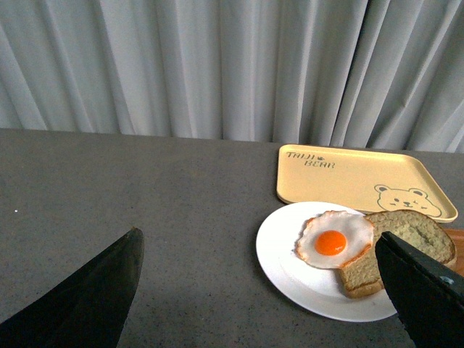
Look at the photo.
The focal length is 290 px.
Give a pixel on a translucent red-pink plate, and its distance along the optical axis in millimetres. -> can't see any translucent red-pink plate
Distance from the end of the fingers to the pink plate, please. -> can't see any pink plate
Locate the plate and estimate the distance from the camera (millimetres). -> x=290, y=269, 382 mm
